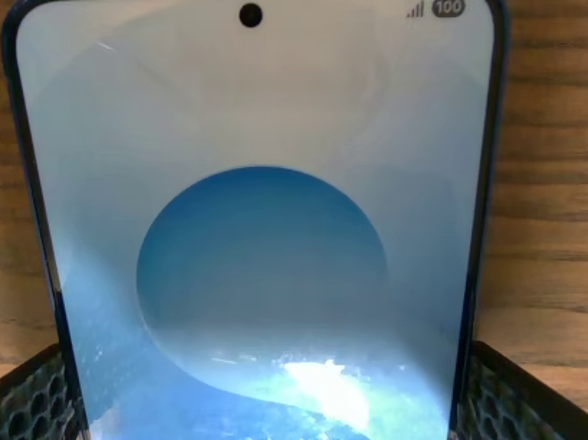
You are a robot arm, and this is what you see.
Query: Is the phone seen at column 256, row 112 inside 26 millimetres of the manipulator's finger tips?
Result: no
